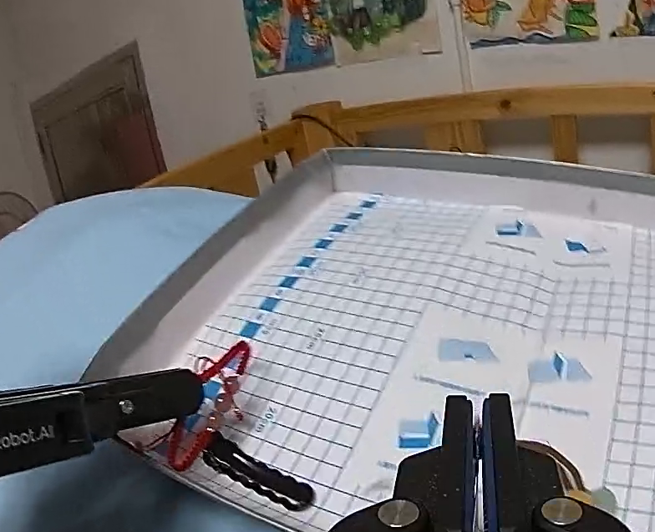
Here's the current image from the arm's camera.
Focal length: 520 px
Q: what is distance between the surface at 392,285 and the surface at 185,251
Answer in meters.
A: 0.147
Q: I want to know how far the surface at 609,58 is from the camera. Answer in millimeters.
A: 793
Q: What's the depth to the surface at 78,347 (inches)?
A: 11.5
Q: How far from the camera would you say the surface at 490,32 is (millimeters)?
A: 900
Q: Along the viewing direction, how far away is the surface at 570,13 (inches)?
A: 31.4
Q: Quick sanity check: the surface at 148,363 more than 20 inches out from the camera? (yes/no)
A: No
